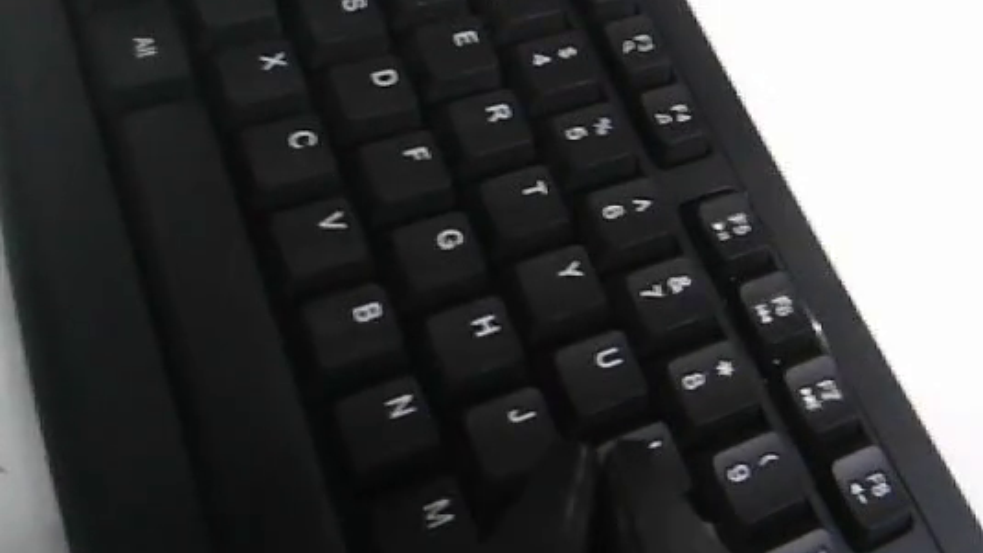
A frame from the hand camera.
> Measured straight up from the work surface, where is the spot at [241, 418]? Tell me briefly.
Its height is 2.0 cm.
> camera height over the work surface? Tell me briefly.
The camera is at 17.4 cm.
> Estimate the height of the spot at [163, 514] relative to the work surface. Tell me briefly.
Its height is 1.7 cm.
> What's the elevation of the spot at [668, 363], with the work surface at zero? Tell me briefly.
Its height is 2.3 cm.
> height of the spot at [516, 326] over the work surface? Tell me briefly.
It's 2.0 cm up.
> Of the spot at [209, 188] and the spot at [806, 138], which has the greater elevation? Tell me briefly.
It's the spot at [209, 188].
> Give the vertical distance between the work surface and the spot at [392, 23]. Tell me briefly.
It's 2.0 cm up.
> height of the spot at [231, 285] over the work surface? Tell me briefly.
It's 2.0 cm up.
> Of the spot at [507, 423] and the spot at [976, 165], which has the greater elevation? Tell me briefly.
It's the spot at [507, 423].
